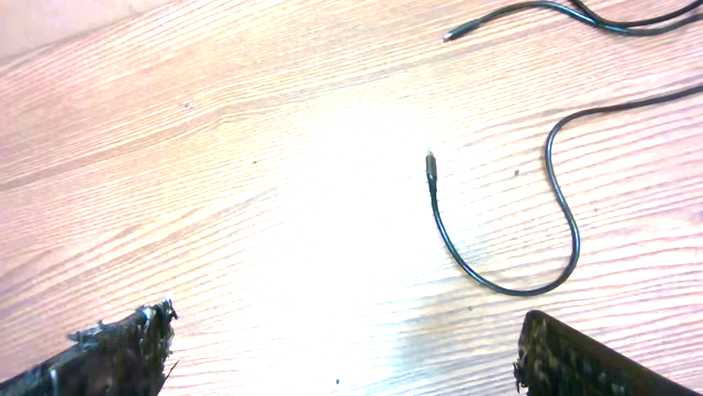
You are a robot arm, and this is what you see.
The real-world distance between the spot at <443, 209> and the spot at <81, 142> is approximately 40.6 cm.
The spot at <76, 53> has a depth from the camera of 43.1 cm.
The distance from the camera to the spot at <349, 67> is 36.9 cm.
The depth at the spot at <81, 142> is 40.3 cm.
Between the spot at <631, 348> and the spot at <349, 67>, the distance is 35.0 cm.
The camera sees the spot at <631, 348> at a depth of 28.1 cm.
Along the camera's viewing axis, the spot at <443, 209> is 32.5 cm out.
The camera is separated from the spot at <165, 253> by 35.9 cm.
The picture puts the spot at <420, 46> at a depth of 36.1 cm.
